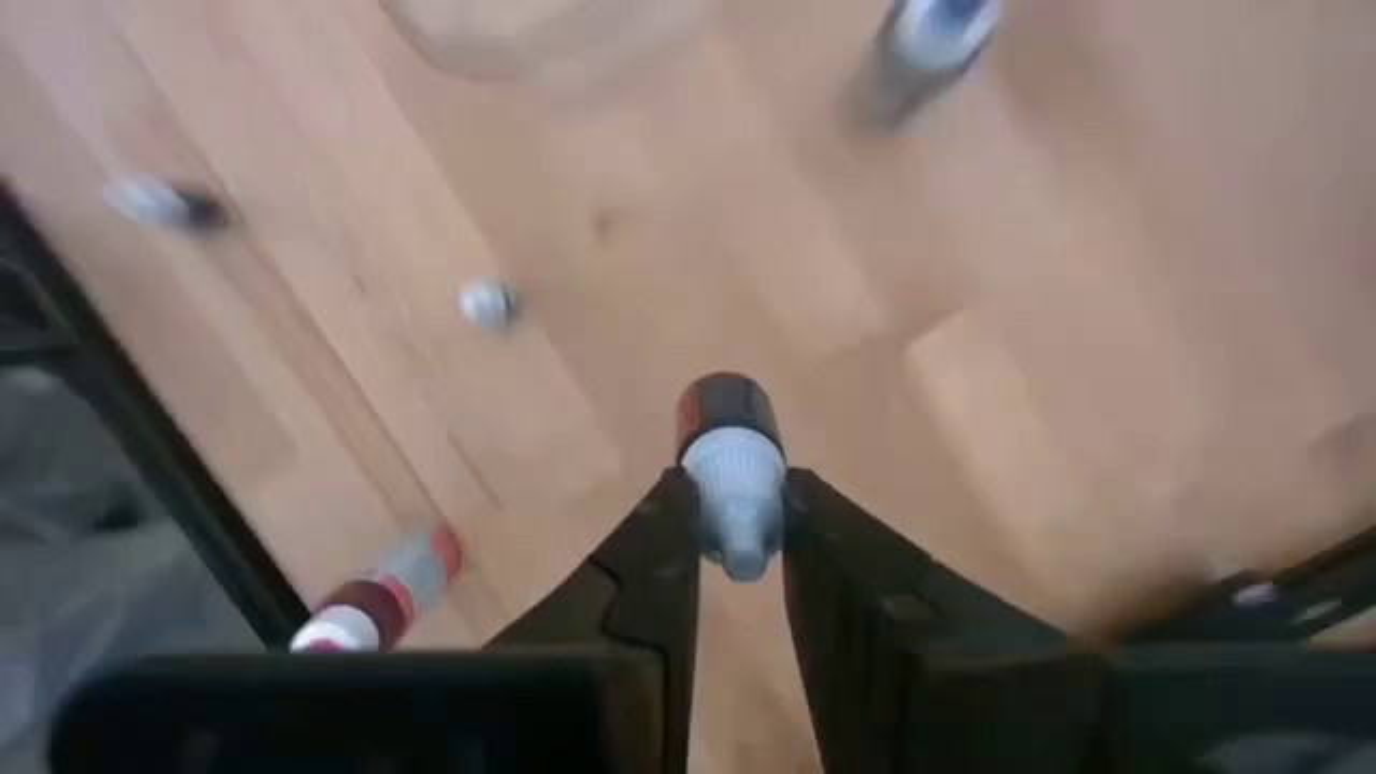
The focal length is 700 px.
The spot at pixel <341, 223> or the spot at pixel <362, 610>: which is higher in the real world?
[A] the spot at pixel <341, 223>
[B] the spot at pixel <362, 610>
[B] the spot at pixel <362, 610>
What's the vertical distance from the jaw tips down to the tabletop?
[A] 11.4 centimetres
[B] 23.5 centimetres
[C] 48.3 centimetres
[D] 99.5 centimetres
[B] 23.5 centimetres
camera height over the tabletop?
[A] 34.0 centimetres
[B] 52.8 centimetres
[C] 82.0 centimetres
[A] 34.0 centimetres
